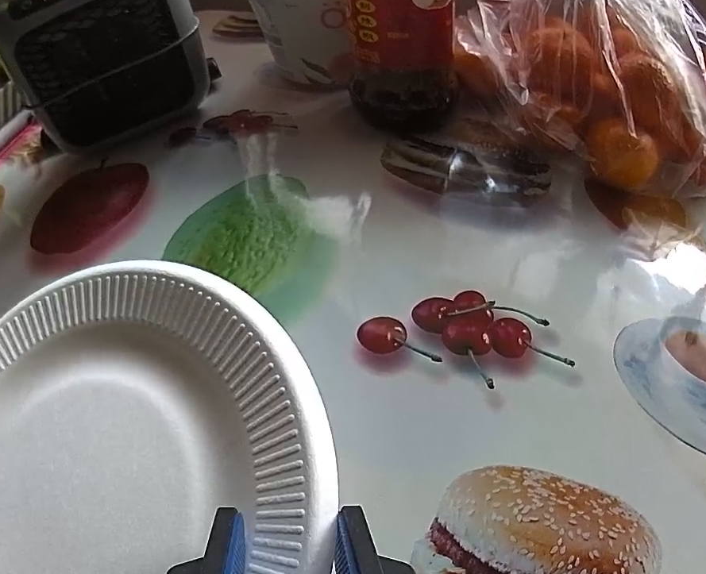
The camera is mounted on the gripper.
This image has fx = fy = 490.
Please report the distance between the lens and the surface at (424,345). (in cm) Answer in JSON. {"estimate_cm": 19.0}
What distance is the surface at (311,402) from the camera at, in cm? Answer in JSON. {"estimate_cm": 12.9}
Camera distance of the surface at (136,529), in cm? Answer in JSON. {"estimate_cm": 12.3}
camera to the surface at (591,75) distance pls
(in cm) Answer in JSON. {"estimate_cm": 22.2}
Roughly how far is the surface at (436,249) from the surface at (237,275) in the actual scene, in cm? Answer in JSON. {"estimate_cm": 9.1}
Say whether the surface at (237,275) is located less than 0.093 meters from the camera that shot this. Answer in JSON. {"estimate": false}
